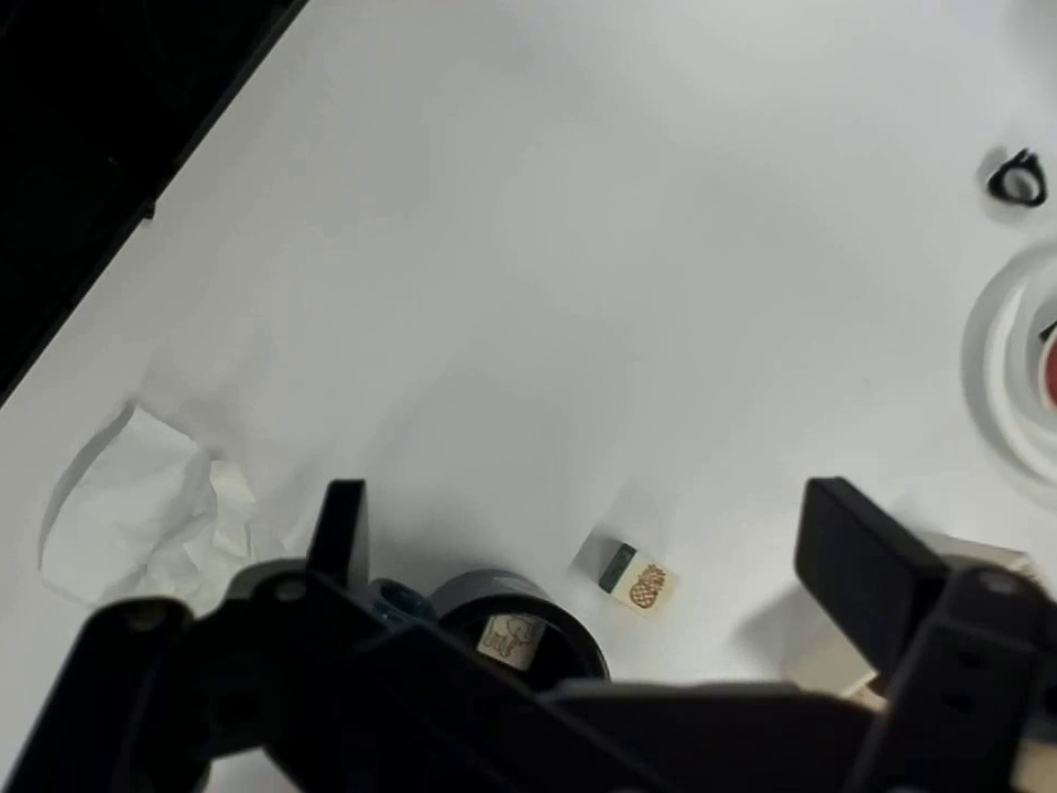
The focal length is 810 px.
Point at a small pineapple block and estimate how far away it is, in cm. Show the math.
Position in the image: (636, 579)
Endpoints: (608, 563), (668, 601)
Span in pixels = √((668 − 608)² + (601 − 563)²) = 71 px
Physical span ≈ 4.2 cm
Depth = focal length × physical span ÷ span in pixels = 810 × 4.2 ÷ 71 = 47.9 cm
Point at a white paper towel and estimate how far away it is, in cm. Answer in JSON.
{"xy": [148, 535], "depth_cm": 46.6}
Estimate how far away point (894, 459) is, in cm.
48.6
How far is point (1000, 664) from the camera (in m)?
0.09
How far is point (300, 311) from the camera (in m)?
0.48
